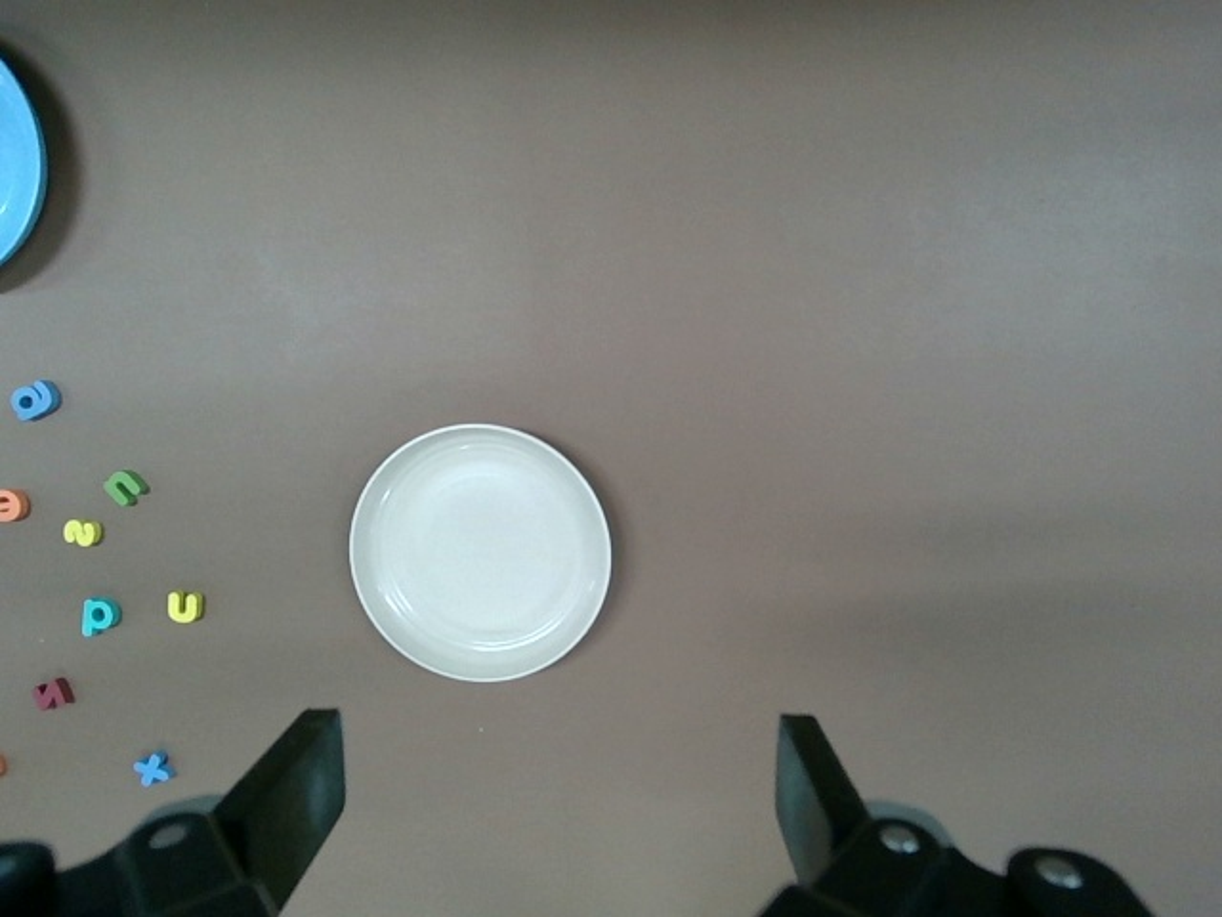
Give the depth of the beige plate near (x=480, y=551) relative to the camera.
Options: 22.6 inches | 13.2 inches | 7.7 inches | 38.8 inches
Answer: 22.6 inches
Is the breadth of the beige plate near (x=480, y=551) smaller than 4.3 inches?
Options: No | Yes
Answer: No
